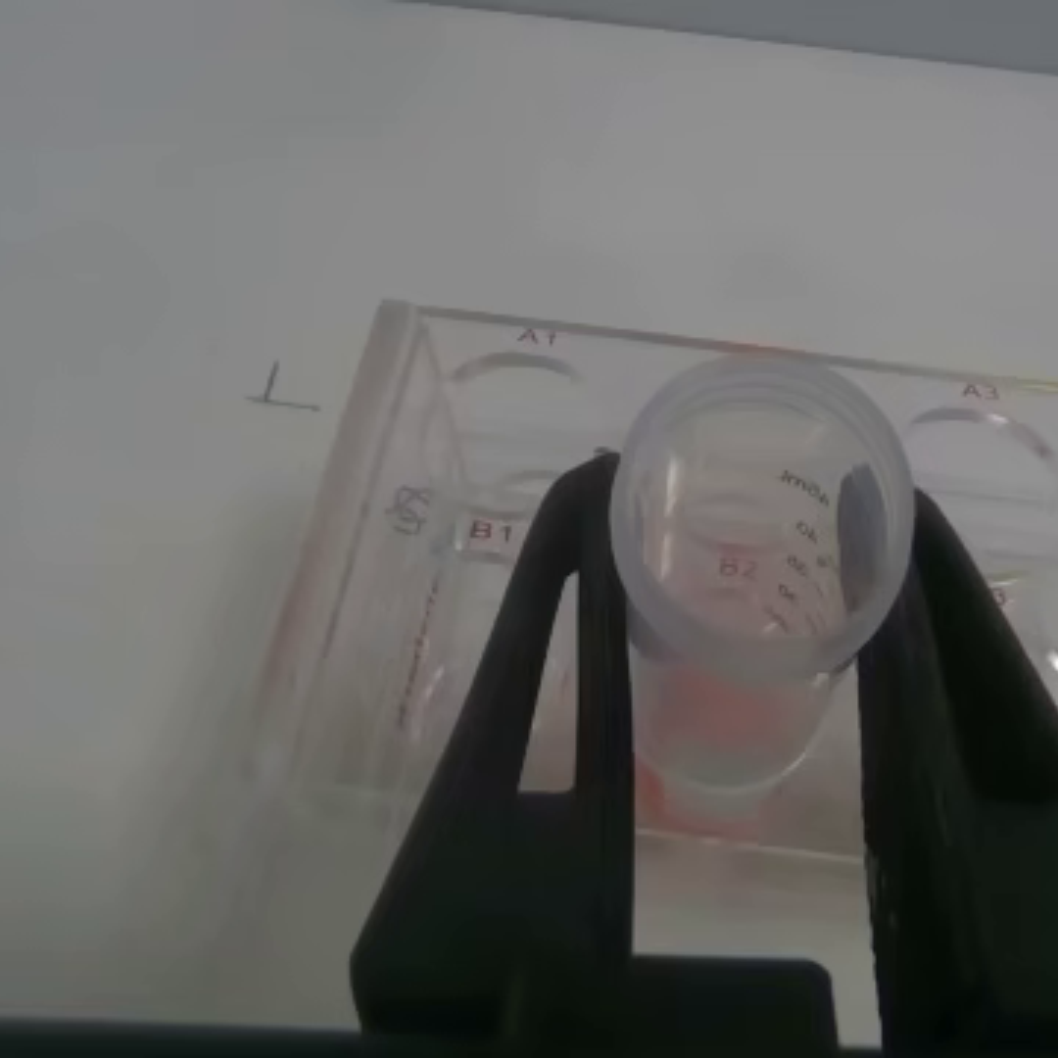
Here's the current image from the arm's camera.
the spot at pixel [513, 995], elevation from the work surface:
12 cm
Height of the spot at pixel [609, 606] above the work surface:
10 cm
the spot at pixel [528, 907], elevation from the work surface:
12 cm
